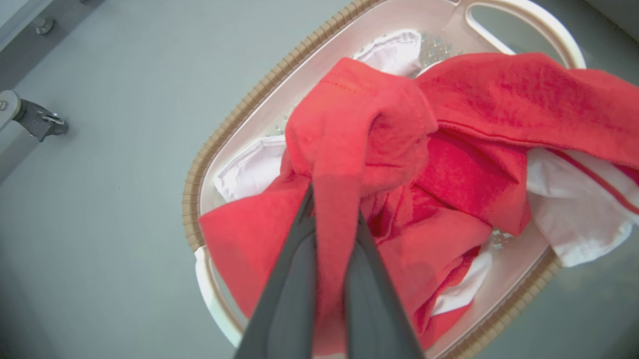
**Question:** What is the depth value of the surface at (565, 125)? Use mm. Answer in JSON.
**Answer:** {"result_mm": 126}

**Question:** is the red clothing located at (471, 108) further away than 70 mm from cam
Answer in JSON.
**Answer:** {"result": true}

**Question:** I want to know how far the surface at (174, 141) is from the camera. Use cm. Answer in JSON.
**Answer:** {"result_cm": 36.5}

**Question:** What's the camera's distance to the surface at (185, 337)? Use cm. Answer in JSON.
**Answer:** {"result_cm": 33.6}

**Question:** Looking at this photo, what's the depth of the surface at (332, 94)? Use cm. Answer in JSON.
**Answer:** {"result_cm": 10.6}

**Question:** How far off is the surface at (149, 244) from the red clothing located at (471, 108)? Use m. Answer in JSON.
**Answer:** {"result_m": 0.416}

